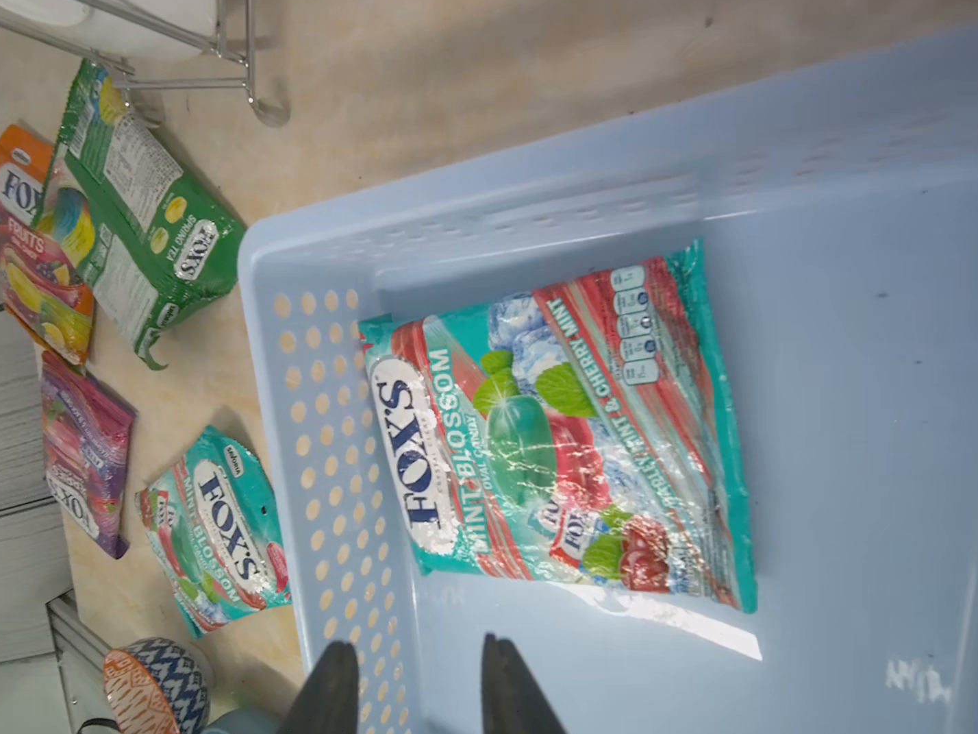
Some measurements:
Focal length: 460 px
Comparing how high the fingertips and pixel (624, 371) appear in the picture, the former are lower.
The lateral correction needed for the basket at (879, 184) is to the right.
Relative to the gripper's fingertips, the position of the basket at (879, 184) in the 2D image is higher.
